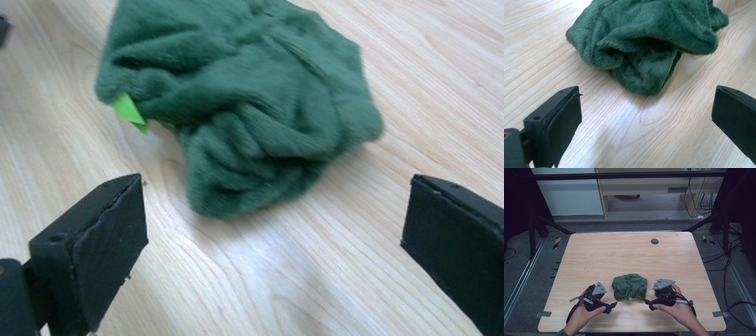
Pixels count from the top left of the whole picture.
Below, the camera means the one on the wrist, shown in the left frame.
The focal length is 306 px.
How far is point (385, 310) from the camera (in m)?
0.146
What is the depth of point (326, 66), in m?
0.157
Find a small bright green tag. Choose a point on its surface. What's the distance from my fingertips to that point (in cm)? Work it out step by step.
Where the fingertips would meet: pixel (272, 185), depth ~ 11.2 cm
Small bright green tag: pixel (128, 109), depth ~ 14.5 cm
Ahead = object depth - fingertip depth = 14.5 - 11.2 = 3.3 cm
Right of the fingertips ~ -6.7 cm
Down from the fingertips ~ -3.4 cm
Straight-line distance = sqrt(ahead**2 + right**2 + down**2) = sqrt(3.3**2 + (-6.7)**2 + (-3.4)**2) = 8.2 cm
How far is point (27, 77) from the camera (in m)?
0.209
